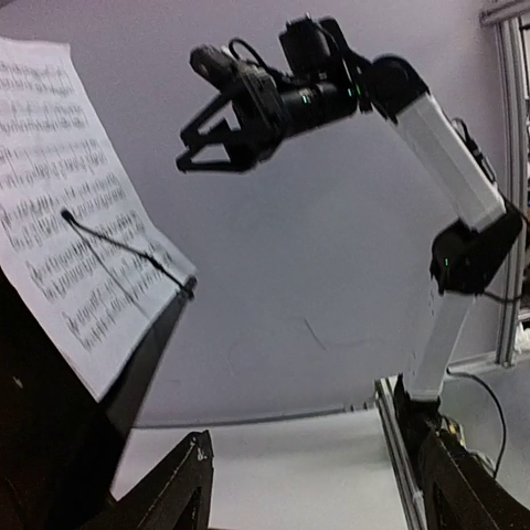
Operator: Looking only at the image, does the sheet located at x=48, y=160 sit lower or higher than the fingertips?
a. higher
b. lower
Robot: a.
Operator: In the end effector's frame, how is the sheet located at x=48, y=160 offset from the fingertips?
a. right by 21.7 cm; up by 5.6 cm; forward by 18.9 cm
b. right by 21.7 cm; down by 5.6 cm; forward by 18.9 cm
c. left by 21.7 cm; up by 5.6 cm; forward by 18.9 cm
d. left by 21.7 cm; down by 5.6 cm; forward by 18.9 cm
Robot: c.
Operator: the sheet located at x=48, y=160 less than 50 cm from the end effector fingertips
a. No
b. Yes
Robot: b.
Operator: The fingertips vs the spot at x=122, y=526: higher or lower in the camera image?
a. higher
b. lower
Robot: a.
